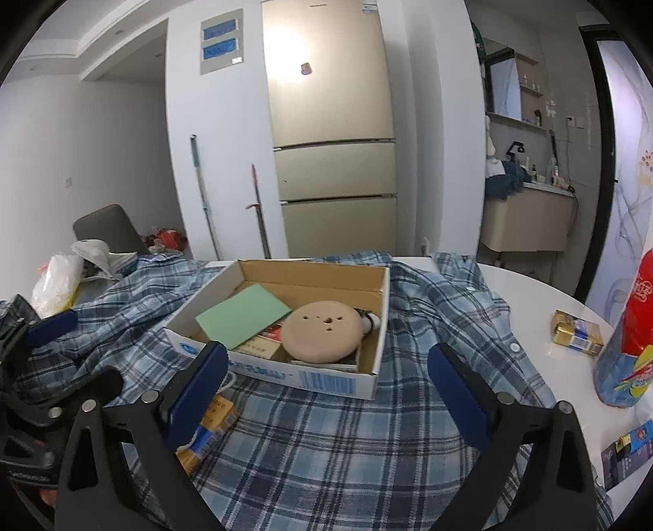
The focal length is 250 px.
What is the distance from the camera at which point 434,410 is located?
7.13 inches

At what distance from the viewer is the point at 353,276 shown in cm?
35.7

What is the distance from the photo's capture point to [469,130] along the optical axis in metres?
0.924

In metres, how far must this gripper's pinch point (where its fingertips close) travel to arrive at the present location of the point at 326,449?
0.110

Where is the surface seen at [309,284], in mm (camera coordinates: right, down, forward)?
(-24, 17, 380)

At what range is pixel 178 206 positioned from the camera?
3.136 metres

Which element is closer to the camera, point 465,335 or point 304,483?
point 304,483

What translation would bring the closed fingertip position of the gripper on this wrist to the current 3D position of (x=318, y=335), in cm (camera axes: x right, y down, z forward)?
(-0.8, 2.3, 10.6)

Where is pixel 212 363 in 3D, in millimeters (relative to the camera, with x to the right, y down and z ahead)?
(-45, 36, 89)

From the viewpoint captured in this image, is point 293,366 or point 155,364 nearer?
point 293,366

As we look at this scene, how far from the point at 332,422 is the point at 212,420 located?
103 millimetres

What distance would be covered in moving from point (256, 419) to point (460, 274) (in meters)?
0.335

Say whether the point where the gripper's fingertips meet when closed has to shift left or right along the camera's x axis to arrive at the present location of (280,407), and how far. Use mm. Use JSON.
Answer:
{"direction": "left", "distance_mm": 42}

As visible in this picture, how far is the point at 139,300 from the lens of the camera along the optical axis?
13.78 inches

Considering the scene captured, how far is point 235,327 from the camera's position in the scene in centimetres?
26.0

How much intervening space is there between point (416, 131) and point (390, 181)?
2.156ft

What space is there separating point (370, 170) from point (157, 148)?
125.52 inches

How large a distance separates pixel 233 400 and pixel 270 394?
0.038 m

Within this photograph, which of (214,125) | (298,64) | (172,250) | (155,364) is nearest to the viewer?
(155,364)

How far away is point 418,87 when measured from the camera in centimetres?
110.5

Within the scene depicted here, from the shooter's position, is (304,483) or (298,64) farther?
(298,64)

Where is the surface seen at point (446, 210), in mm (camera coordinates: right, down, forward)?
(610, -315, 1138)

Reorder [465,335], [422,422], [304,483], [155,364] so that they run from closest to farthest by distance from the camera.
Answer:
[304,483], [422,422], [465,335], [155,364]

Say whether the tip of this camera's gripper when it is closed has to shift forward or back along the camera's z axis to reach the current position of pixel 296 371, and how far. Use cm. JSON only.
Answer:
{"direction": "forward", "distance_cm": 7.6}

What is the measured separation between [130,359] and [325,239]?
999 millimetres

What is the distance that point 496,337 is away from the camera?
20.8 cm

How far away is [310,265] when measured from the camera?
0.368 meters
